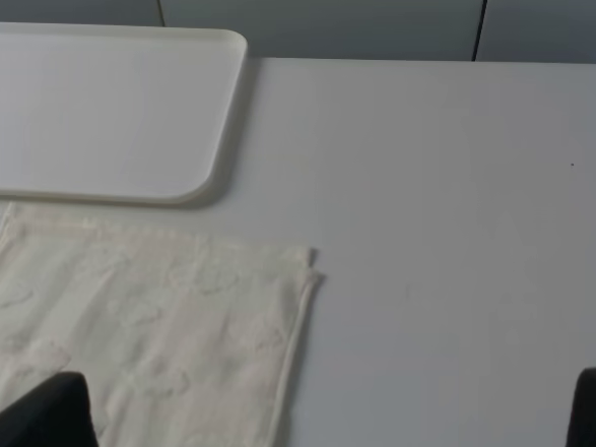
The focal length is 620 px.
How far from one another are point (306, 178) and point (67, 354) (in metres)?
0.22

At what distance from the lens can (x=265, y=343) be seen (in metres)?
0.40

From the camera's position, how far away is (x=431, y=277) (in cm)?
43.6

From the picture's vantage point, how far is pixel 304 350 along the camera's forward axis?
1.316 feet

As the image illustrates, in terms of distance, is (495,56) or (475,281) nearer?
(475,281)

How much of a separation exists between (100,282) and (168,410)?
0.11m

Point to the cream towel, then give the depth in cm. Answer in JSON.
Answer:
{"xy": [156, 331], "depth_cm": 40.7}

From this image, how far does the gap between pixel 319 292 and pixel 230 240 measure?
0.08m

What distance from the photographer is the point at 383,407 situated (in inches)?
14.78

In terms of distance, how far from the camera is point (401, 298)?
42.5cm

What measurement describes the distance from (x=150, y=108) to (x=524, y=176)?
324mm

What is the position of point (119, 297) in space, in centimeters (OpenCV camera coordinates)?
(-12.1, 5.0, 42.5)

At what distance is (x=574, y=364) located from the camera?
1.295 ft

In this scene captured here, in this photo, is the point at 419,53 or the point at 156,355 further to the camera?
the point at 419,53

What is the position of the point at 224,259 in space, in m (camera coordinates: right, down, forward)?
(-0.053, 0.026, 0.445)

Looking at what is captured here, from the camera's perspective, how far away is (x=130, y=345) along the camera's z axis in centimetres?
40.0

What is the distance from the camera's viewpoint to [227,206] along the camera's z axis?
479 millimetres
